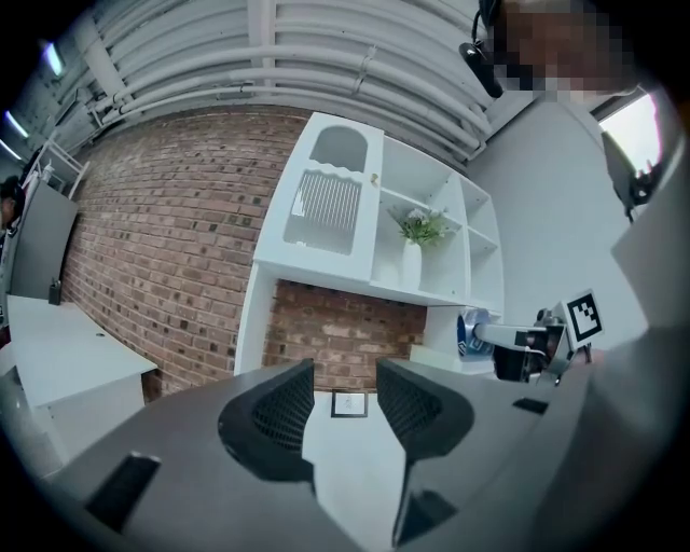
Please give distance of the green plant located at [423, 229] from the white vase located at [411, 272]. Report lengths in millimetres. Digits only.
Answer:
161
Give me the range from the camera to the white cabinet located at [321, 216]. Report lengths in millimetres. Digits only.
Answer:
436
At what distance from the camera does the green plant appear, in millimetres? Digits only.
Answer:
536
